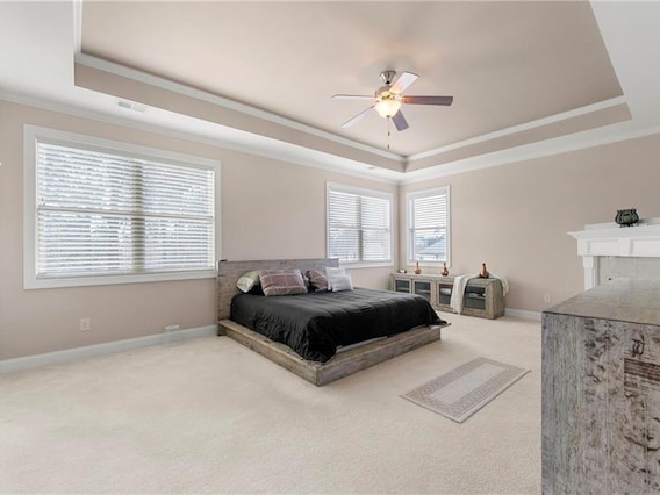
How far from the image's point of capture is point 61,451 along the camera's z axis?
6.23 ft

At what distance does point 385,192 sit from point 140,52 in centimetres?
473

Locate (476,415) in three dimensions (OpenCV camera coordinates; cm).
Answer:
(102, 117, 225)

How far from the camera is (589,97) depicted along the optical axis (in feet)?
12.5

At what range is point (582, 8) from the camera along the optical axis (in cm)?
241

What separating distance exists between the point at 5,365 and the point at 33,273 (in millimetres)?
864

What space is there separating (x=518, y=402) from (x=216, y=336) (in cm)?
344

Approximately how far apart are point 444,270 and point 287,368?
3804 mm

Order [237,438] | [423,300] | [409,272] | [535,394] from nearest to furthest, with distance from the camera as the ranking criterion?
[237,438] < [535,394] < [423,300] < [409,272]

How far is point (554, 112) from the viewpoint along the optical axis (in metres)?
4.26

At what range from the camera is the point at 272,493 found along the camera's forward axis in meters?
1.58

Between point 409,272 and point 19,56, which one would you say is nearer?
point 19,56

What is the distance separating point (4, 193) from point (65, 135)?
789 millimetres

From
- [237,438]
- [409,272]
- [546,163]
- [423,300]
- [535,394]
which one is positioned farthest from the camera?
[409,272]

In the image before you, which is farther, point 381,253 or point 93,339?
point 381,253

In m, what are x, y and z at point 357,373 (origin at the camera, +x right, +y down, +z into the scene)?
(0.25, 1.16, 2.98)

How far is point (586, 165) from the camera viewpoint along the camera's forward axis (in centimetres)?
447

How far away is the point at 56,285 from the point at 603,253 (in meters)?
6.19

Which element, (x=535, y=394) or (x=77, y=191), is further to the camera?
(x=77, y=191)

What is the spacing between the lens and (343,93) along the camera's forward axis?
3.76 metres

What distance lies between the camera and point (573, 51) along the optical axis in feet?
9.62

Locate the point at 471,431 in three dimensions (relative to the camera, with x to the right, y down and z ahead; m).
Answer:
(0.90, 1.17, 2.06)

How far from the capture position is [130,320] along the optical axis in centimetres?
374
